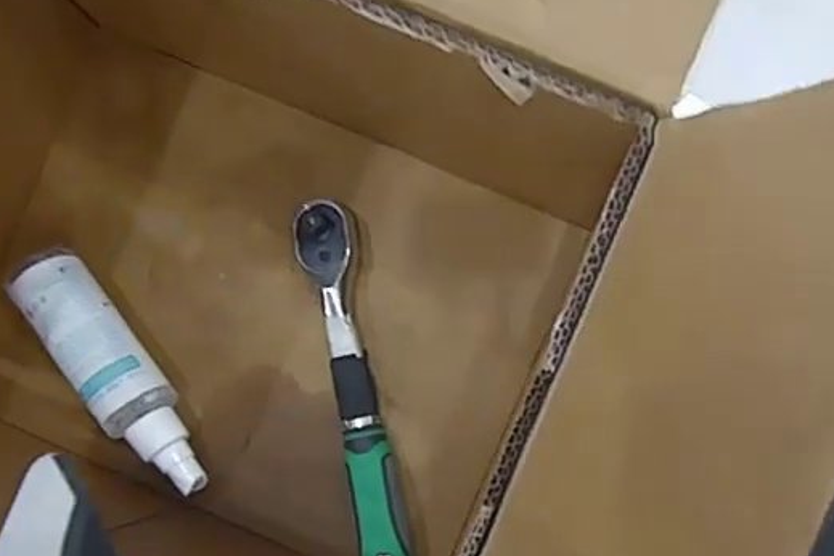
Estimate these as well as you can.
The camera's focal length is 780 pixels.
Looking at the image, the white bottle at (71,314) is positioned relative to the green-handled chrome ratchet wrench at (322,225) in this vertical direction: down.
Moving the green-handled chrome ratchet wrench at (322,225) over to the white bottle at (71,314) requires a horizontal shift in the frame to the left.
